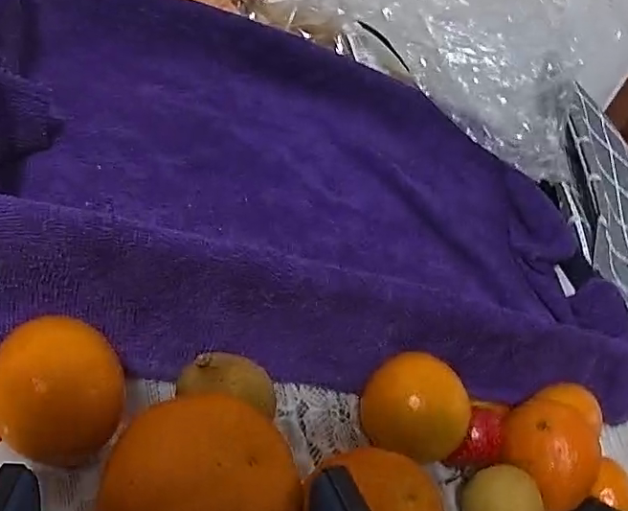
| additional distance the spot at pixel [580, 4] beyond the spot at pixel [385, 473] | 208 millimetres. |
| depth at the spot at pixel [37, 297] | 125 millimetres. |
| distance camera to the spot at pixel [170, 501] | 97 millimetres. |
